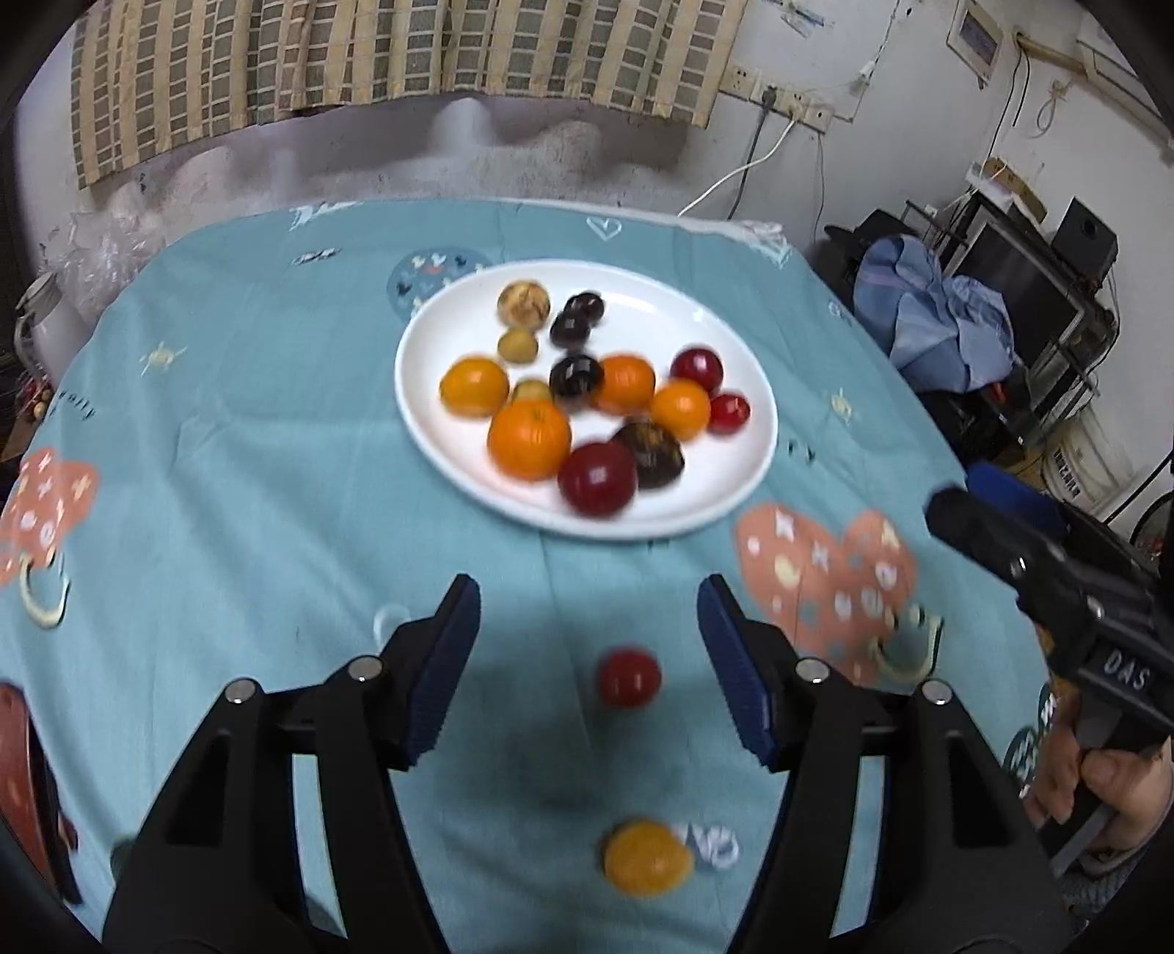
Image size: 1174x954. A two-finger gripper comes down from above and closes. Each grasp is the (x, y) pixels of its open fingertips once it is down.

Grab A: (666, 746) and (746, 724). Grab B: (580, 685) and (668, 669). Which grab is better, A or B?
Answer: B

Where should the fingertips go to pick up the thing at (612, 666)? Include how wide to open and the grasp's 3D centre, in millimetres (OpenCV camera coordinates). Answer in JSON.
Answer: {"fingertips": [[602, 635], [652, 726]], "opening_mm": 51, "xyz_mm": [19, 101, 194]}

